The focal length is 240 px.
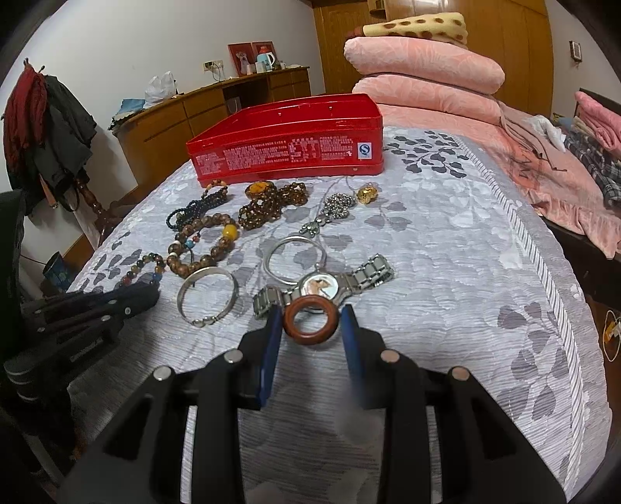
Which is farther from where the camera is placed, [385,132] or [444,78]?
[444,78]

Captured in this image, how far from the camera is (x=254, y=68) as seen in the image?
172.9cm

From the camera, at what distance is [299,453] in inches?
3.24

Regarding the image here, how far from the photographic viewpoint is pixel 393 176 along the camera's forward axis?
249 mm

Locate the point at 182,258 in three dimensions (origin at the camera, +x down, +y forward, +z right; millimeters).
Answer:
(4, 194, -118)

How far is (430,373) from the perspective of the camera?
7.2 cm

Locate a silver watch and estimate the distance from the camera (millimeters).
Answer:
(329, 285), 148 millimeters

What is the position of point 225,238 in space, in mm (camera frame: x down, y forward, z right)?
(-14, 190, -73)

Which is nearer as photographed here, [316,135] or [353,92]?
[316,135]

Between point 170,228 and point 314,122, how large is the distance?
0.189 m

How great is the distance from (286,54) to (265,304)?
11.557 feet

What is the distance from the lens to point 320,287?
5.83 inches

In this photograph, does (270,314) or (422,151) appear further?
(422,151)

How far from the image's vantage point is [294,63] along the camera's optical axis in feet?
8.319

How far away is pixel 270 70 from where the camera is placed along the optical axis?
1.808m

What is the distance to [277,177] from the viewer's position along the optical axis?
27.4cm

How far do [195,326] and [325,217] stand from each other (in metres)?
0.137

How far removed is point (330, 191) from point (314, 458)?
0.228 meters

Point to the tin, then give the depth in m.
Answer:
(287,143), 0.242 m

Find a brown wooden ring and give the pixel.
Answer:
[312, 323]
